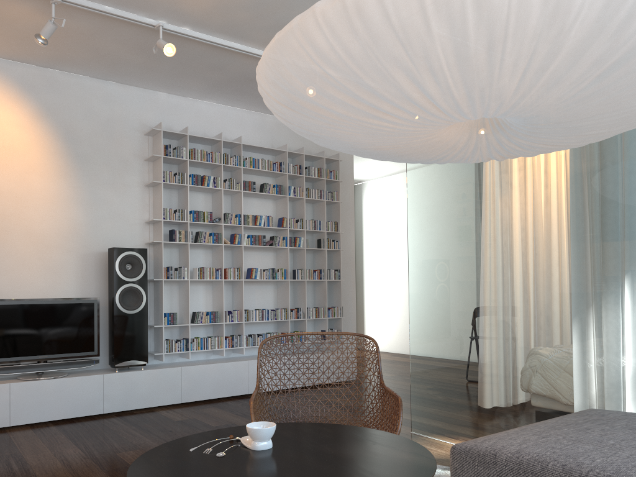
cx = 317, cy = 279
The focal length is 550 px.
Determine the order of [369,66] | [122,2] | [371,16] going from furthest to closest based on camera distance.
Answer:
[122,2], [369,66], [371,16]

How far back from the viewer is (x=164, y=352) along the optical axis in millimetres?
4744

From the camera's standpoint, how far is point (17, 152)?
4297 mm

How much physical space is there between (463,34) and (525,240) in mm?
1942

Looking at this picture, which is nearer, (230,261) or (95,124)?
(95,124)

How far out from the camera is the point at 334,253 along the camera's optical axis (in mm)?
5978

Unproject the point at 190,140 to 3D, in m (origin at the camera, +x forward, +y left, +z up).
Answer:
(5.09, 1.18, 1.29)

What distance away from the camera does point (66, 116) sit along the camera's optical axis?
14.8ft

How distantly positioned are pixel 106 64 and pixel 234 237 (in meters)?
1.78

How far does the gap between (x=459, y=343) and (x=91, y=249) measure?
3.11 meters

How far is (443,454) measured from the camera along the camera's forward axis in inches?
125

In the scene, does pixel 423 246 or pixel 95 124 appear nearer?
pixel 423 246

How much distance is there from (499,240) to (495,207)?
0.64 feet

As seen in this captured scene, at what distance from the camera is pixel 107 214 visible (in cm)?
469

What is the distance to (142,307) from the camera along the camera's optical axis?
14.8 feet

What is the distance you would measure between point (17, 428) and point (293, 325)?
8.89ft

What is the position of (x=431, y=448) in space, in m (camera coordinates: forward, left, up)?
(3.29, -0.68, -1.01)

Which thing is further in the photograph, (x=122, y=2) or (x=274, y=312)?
(x=274, y=312)

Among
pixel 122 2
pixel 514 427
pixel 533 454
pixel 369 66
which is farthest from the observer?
pixel 122 2

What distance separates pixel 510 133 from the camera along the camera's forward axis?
1858mm

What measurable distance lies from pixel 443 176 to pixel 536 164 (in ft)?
2.09

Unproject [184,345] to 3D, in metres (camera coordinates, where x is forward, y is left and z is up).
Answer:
(4.85, 1.18, -0.58)

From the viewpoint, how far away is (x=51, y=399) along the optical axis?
407 cm
